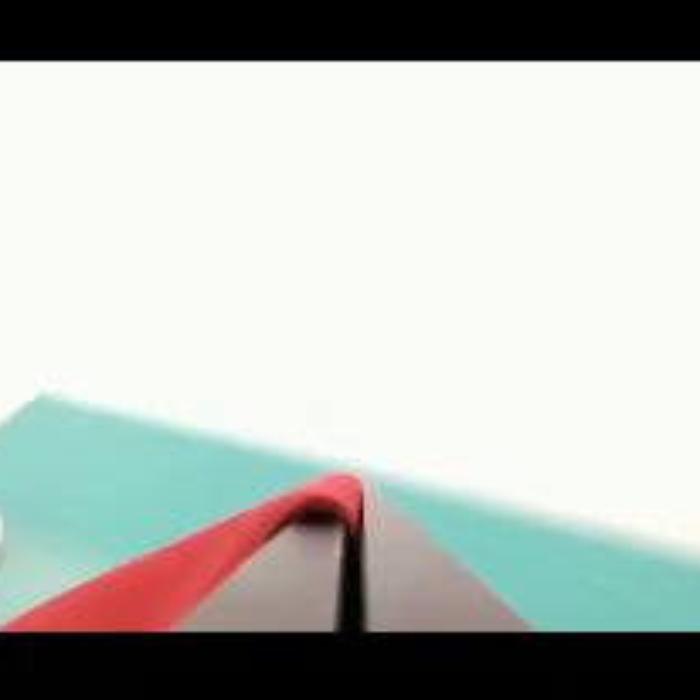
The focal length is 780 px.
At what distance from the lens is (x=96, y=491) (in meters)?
1.155

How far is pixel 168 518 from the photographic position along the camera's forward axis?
3.644 ft

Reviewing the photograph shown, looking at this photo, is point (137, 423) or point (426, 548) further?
point (137, 423)

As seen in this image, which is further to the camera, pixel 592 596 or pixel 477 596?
pixel 592 596

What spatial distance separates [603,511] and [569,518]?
0.160 feet

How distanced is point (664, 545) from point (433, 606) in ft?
3.679

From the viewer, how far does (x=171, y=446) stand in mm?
1267

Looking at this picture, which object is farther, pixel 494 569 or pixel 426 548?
pixel 494 569

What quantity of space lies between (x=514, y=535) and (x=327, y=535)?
1.037 meters

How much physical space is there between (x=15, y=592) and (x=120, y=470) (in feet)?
0.912

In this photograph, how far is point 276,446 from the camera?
1.265m

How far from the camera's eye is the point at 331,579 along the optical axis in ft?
0.380

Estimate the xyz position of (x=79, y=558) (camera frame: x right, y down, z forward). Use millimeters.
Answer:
(-365, 283, 1025)

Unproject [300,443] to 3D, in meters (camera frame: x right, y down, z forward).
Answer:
(-0.080, 0.151, 1.250)

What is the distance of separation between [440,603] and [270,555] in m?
0.031

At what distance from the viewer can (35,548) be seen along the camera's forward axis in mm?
1038

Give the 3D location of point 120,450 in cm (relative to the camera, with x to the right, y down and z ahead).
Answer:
(-37.6, 16.4, 125.2)

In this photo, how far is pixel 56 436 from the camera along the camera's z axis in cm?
127.8

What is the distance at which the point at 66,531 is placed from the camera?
107.2 centimetres

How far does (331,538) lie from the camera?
134 millimetres

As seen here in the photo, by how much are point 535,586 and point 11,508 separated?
0.748 m
